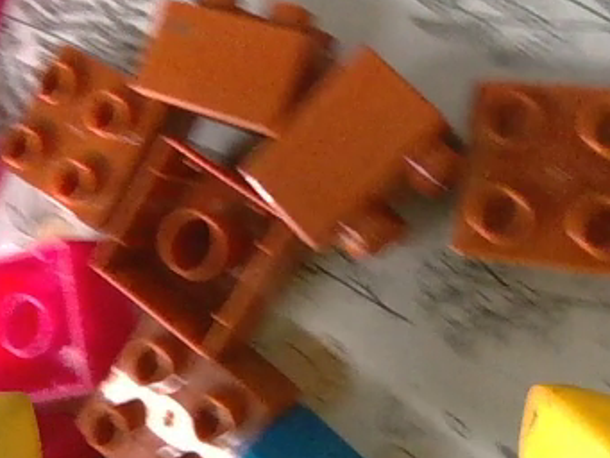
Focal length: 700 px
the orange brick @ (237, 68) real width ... 0.020 m
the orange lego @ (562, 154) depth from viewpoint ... 0.116 m
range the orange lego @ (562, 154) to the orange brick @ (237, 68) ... 0.058 m
